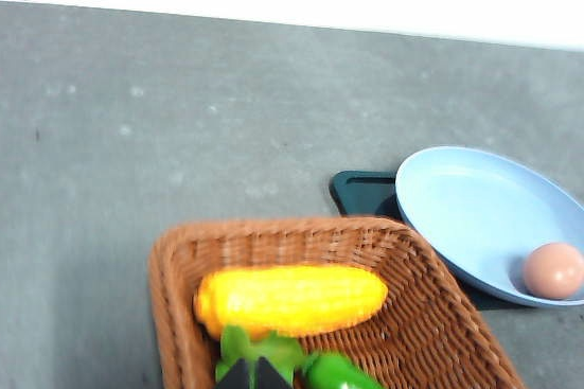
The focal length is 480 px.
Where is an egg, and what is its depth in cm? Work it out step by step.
Location: (554, 267)
Edges: (553, 243), (553, 298)
Size in the image = 298 - 243 = 55 px
True size ≈ 4.9 cm
Depth = focal length * true size / size in the image = 480 * 4.9 / 55 = 42.8 cm
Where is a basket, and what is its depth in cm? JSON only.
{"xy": [429, 347], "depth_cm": 32.2}
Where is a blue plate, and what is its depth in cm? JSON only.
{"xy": [481, 207], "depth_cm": 49.2}
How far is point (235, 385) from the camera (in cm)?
10.9
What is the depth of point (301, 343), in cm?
33.1
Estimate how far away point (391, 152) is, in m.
0.544
